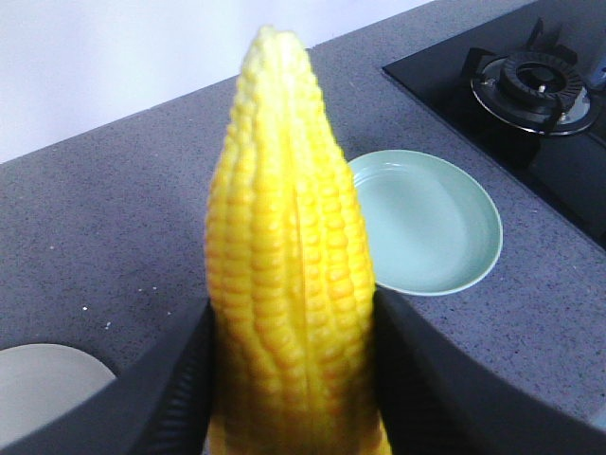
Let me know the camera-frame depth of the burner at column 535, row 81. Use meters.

around 0.652 m

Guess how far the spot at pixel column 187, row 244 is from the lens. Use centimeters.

around 51.2 cm

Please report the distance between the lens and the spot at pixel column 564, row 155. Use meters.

around 0.614 m

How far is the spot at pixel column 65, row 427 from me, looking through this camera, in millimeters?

around 68 mm

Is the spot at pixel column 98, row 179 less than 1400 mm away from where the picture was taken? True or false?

true

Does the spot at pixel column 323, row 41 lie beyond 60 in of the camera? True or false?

false

